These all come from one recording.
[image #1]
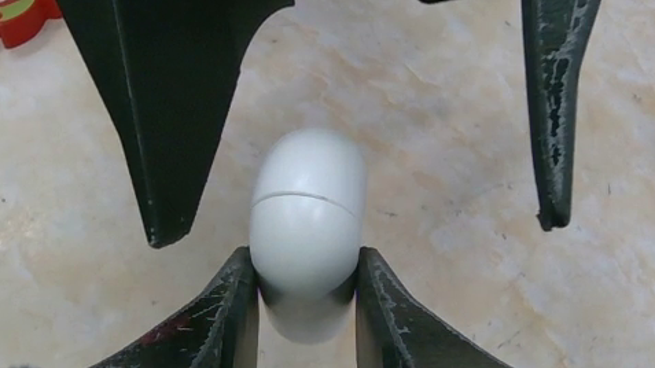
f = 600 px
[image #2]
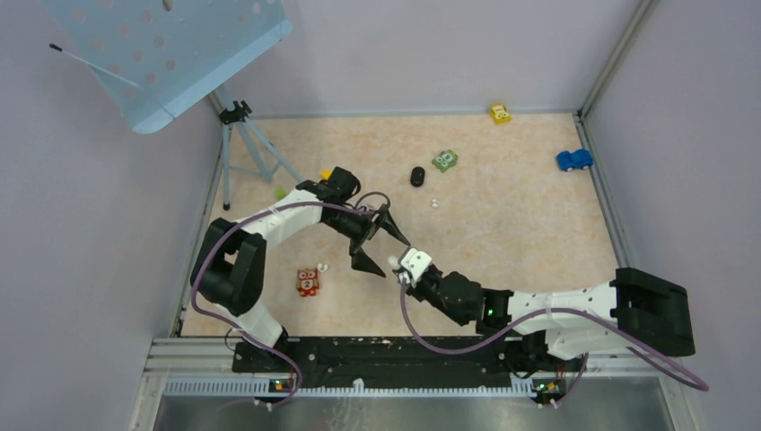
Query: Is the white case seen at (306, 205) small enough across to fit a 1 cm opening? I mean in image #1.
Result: No.
